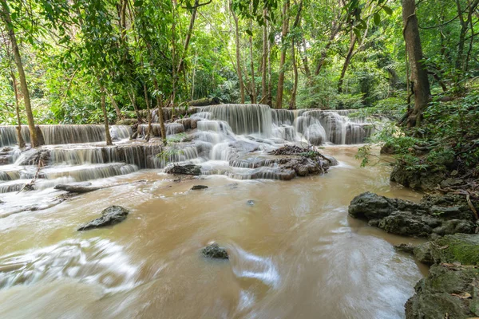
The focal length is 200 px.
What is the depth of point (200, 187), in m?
4.672
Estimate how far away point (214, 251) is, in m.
2.201
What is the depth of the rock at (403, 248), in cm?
210.5
